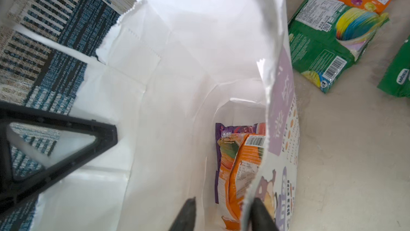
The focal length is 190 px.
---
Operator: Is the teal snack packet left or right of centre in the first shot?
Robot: right
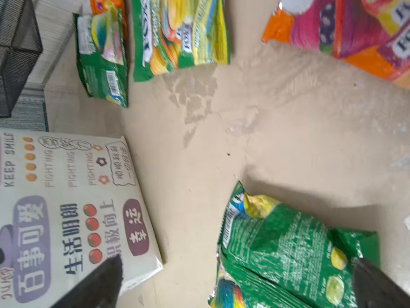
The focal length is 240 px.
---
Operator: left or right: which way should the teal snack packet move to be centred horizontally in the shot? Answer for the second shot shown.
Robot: right
